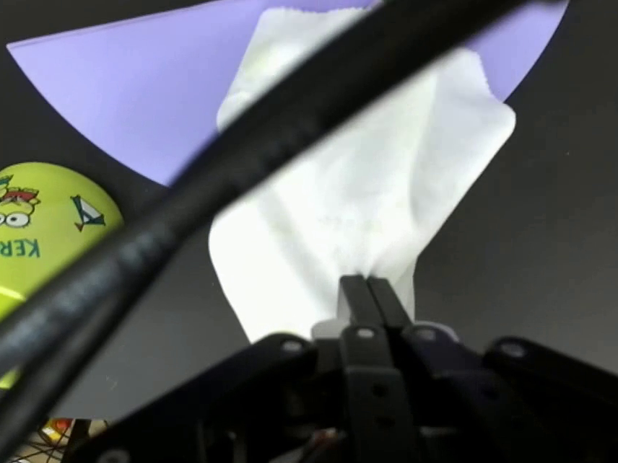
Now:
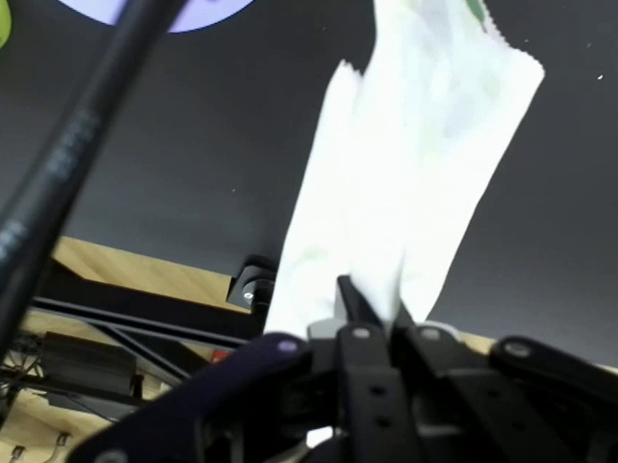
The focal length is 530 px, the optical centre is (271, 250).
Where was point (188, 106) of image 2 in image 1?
hidden
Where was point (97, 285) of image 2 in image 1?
out of view
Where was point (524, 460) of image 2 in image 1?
on the gripper
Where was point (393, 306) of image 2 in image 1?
moved
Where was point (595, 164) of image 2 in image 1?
out of view
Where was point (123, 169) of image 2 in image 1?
hidden
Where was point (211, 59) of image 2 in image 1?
hidden
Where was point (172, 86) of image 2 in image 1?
hidden
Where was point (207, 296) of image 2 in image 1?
hidden
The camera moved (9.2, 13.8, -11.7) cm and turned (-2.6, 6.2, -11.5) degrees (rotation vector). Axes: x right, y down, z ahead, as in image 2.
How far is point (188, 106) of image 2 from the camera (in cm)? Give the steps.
Same point in image 1: hidden, so can't triangulate
Depth by eye ≈ 47.2 cm
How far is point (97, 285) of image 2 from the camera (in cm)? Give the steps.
Same point in image 1: out of view, so can't triangulate
Depth by eye ≈ 38.5 cm
